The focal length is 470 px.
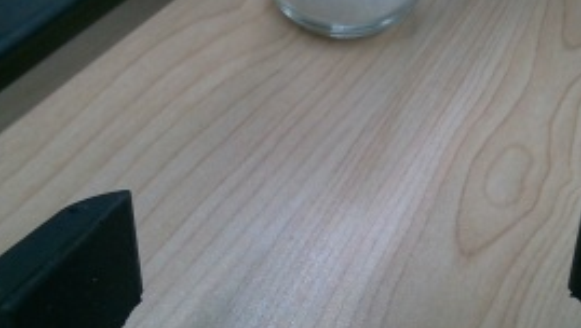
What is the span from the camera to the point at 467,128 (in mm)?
192

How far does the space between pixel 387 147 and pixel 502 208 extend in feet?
0.161

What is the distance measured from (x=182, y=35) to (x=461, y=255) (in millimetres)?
159

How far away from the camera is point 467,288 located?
0.156m

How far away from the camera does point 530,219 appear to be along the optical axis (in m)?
0.167

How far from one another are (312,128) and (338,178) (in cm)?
2.6

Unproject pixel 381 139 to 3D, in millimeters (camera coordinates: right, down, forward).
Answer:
(37, -10, 192)

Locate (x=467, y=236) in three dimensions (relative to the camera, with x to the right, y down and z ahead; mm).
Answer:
(64, 26, 166)

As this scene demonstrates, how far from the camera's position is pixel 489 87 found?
0.661 ft

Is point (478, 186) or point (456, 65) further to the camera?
point (456, 65)

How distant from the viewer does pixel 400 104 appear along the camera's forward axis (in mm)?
200

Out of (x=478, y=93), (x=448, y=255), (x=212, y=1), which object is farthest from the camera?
(x=212, y=1)

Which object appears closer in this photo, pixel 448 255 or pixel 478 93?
pixel 448 255

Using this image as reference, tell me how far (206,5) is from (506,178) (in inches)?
6.39

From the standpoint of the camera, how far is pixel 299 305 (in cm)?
15.7

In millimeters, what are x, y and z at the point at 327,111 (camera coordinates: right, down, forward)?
(16, -22, 201)

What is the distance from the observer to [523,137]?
187mm

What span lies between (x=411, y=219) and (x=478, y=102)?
6.4cm

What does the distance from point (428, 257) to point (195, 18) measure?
157 mm

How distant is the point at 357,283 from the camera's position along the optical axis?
160mm

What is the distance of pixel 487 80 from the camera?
204mm

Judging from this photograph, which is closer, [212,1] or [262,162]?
[262,162]

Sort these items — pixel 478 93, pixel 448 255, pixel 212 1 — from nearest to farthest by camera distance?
pixel 448 255 < pixel 478 93 < pixel 212 1
